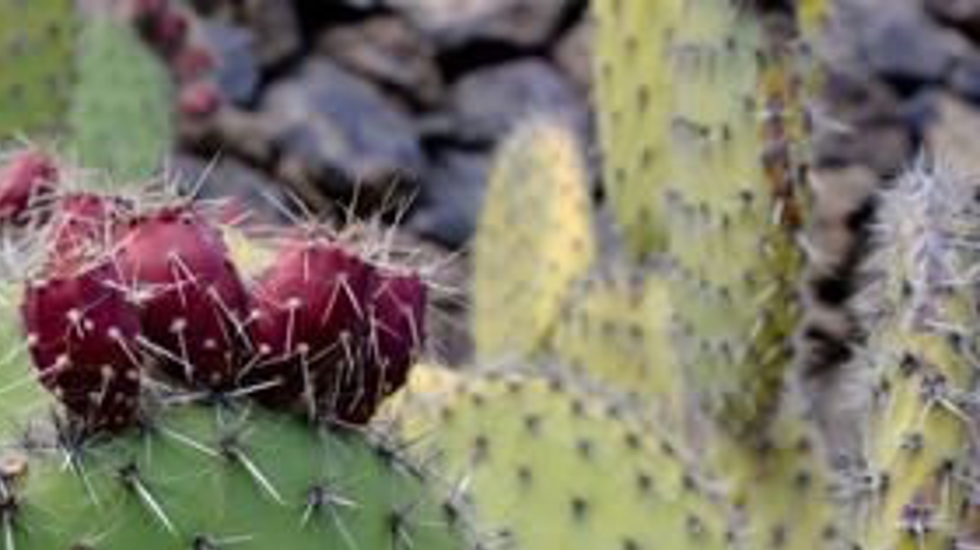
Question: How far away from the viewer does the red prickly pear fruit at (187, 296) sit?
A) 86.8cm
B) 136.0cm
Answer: A

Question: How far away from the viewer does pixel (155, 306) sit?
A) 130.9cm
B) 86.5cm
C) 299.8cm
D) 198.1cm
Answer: B

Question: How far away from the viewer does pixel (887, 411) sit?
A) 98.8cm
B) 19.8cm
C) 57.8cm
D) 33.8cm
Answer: A

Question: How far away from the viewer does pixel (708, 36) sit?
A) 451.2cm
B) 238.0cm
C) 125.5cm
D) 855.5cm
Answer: C

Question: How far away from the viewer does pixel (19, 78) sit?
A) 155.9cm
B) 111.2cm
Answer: A

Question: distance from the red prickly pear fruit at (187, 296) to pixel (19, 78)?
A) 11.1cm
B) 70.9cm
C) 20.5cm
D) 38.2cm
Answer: B

